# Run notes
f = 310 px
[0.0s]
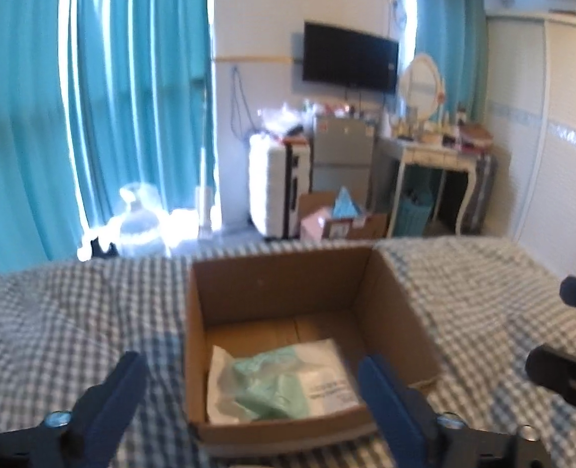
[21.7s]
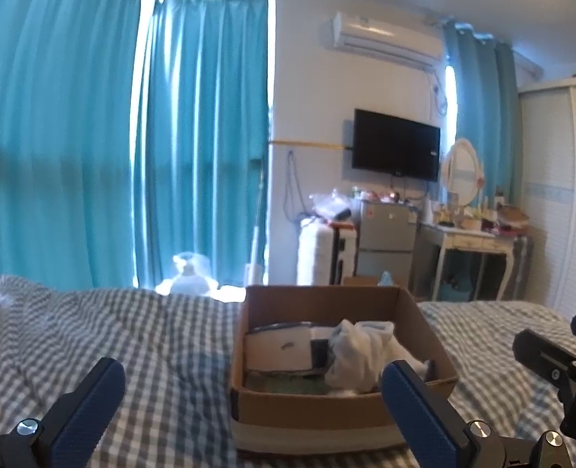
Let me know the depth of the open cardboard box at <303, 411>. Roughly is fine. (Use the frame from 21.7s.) ~22 cm
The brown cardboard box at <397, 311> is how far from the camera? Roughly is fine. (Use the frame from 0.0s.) ~30 cm
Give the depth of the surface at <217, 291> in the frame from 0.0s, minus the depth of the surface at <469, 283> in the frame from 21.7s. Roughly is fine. -168 cm
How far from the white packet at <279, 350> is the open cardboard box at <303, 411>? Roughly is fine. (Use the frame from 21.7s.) ~8 cm
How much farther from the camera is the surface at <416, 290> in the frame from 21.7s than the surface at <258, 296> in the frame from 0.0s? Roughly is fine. 180 cm
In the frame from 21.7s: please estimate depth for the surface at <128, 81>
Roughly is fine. ~163 cm
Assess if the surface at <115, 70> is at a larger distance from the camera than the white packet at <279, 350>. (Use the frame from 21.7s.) yes
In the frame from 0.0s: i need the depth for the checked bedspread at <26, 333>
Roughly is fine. ~30 cm
